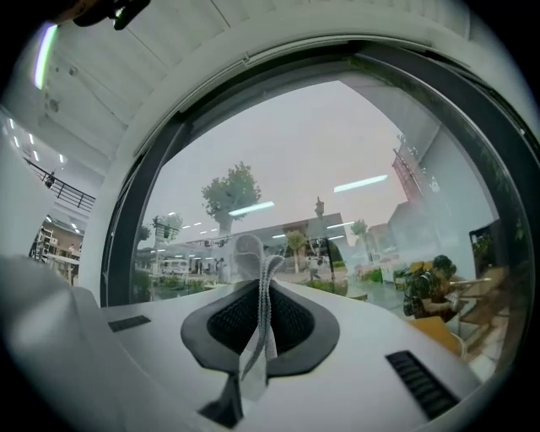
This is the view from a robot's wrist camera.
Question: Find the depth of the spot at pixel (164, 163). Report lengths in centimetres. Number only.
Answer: 77.0

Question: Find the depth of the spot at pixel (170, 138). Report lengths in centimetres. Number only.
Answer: 82.0

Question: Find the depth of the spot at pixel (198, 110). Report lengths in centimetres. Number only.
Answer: 90.9

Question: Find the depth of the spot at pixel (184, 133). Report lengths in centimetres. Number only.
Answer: 95.8

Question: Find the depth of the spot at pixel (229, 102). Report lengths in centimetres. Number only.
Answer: 87.1

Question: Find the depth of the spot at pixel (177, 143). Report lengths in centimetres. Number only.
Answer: 88.9

